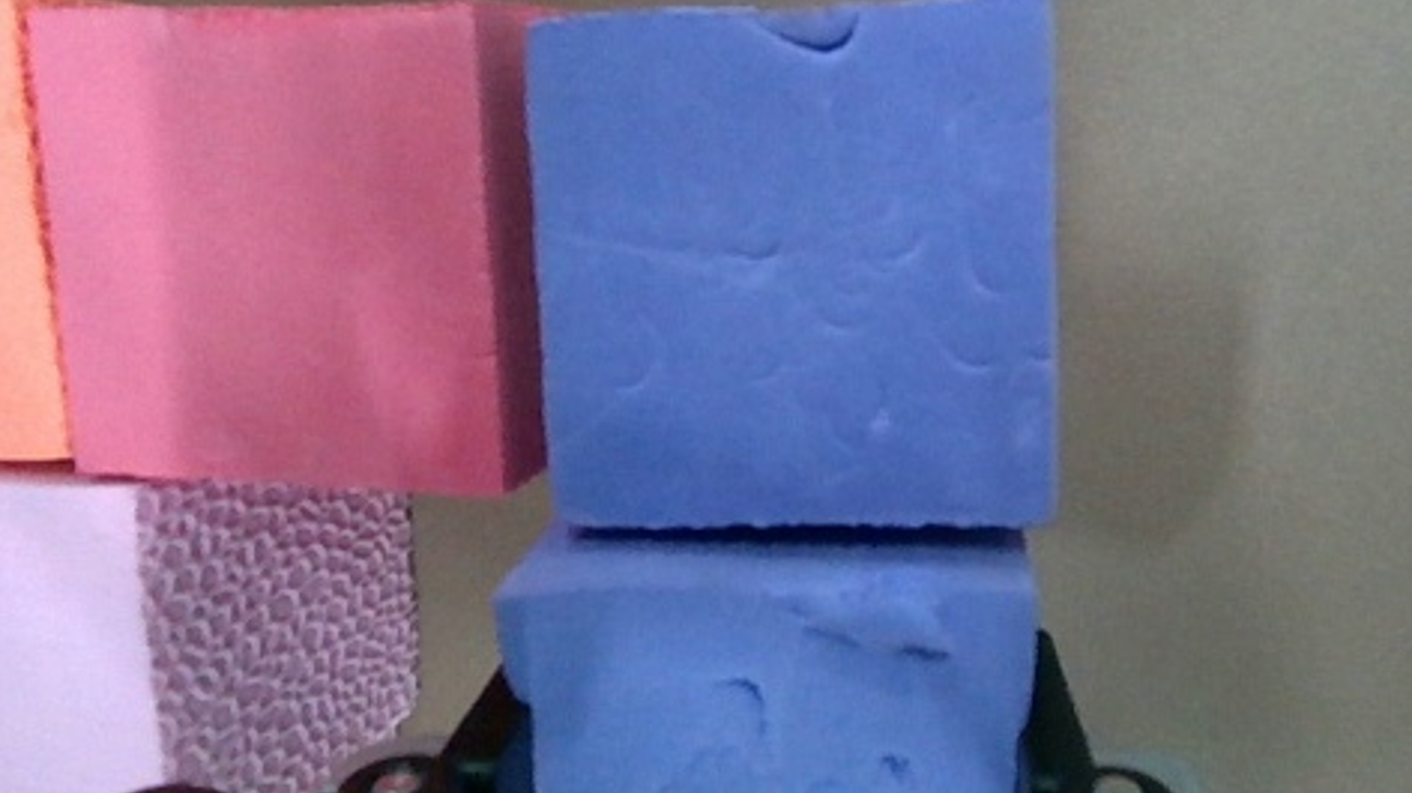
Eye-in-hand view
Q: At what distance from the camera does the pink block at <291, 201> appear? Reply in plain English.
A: Maybe 13.7 centimeters.
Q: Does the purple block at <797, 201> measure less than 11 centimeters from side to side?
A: yep
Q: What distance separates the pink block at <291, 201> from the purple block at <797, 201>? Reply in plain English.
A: It comes to 6.2 centimeters.
